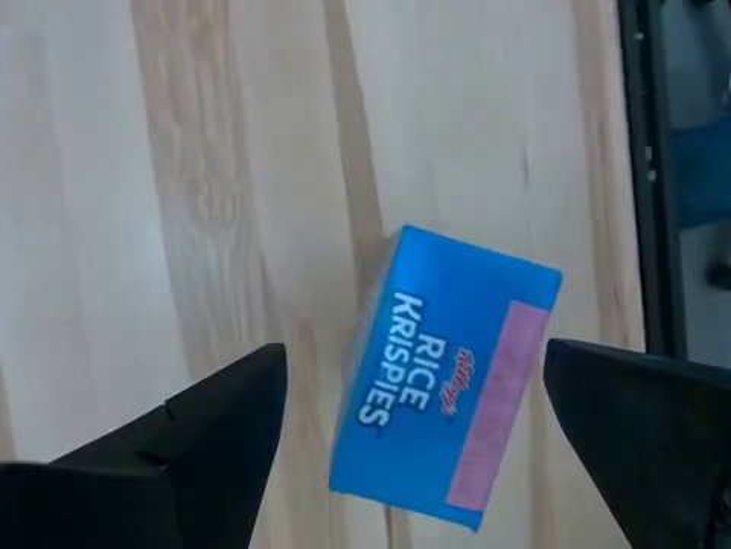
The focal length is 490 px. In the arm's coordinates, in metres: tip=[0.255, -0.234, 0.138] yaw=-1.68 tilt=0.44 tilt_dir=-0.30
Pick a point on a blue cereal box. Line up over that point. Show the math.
Blue cereal box: at (445, 378)
Going straight down, the gripper lands at: (402, 358)
Error right in the picture ≈ 0.011 m
Error up in the picture ≈ -0.006 m
Picture right, in the arm's axes = (cos(yaw), sin(yaw)) = (cos(-1.68), sin(-1.68)) = (-0.109, -0.994)
Picture up, in the arm's axes = (-sin(yaw), cos(yaw)) = (0.994, -0.109)
Move = error right × picture right + error up × picture up = 0.011 × (-0.109, -0.994) + (-0.006) × (0.994, -0.109) = (-0.007, -0.010) m
New position = tip + move = (0.255, -0.234) + (-0.007, -0.010) = (0.248, -0.244) m
Distance to move = √((-0.007)² + (-0.010)²) = 0.012 m
Lined up before moving (within 0.02 m)? 0.012 < 0.02, so yes
